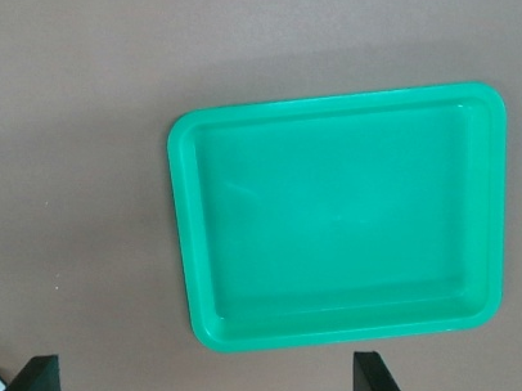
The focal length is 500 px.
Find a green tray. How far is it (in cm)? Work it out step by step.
Position in the image: (340, 219)
Opposite edges: (179, 234), (504, 202)
Apparent span = sqrt((504 - 179)^2 + (234 - 202)^2) = 327 px
Physical span: about 33.4 cm
Depth = focal length * physical span / apparent span = 500 * 33.4 / 327 = 51.1 cm
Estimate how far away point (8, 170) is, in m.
0.518
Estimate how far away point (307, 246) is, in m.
0.540
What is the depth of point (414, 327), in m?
0.532
